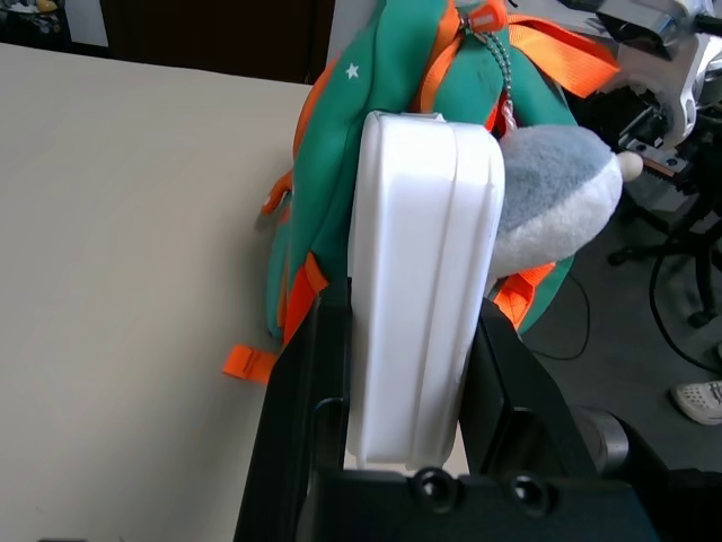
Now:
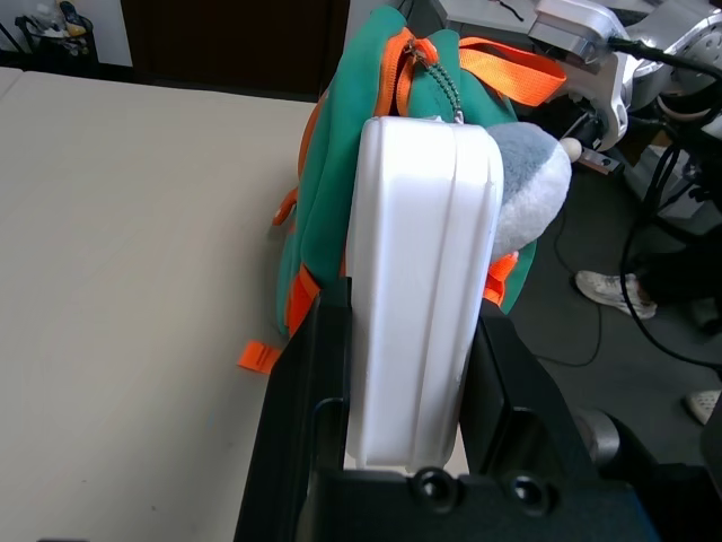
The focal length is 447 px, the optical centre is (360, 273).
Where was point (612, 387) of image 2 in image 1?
[600, 380]
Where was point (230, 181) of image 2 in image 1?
[214, 166]
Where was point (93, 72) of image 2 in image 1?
[66, 52]
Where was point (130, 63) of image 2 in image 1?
[105, 43]
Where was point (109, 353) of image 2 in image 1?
[78, 359]
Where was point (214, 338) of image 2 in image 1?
[198, 340]
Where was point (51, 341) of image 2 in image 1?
[9, 346]
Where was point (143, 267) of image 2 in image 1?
[117, 260]
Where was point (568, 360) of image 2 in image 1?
[556, 353]
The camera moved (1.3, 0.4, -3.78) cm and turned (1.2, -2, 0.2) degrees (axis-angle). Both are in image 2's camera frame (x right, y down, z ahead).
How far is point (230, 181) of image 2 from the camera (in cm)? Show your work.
Match in image 1: (214, 166)
Lens distortion: small
Without the rotation = (214, 166) rotated by (-1.2, 2, -0.2) degrees = (231, 177)
Disparity in y = 177 - 181 = -4 px, too small to triangulate
Depth: about 54.8 cm
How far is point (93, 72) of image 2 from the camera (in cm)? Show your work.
Match in image 1: (66, 52)
Lens distortion: small
Without the rotation = (66, 52) rotated by (-1.2, 2, -0.2) degrees = (90, 69)
Disparity in x = 90 - 93 = -3 px, too small to triangulate
Depth: about 196.7 cm
